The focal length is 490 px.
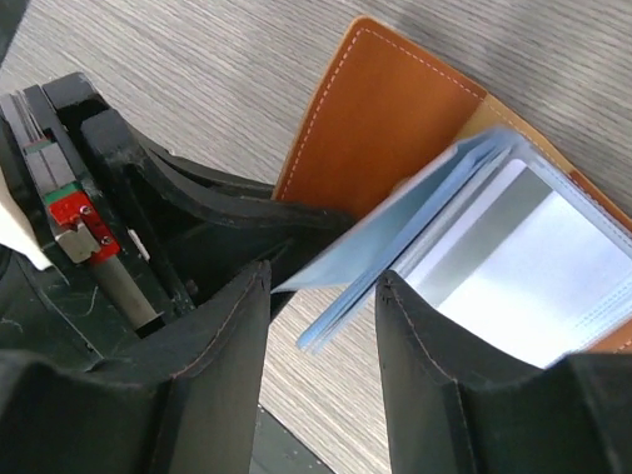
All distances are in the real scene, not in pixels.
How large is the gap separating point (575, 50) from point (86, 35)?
27.4 cm

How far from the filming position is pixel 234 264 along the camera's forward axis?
172 millimetres

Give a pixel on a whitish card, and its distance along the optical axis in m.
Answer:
(528, 250), 0.178 m

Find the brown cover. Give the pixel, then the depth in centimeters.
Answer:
(378, 119), 18.1 centimeters

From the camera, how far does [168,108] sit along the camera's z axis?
27.7 centimetres

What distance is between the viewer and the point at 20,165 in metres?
0.11

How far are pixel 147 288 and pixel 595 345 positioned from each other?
15.6cm

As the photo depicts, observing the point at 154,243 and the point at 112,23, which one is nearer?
the point at 154,243

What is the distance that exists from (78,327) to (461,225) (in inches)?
4.97

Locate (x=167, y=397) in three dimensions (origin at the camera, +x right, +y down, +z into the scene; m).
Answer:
(-0.017, 0.018, 0.057)

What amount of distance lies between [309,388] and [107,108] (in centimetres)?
19.3

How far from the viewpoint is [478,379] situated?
0.219 ft

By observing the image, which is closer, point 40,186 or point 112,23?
point 40,186

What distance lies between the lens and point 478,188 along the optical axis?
0.557 feet

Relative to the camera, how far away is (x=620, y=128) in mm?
162

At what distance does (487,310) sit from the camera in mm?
192

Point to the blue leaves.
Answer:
(347, 307)

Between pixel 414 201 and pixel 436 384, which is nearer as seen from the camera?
pixel 436 384

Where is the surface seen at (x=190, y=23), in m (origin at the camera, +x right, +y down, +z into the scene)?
(-0.065, -0.112, 0.252)

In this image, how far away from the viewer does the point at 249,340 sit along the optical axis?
0.11 metres
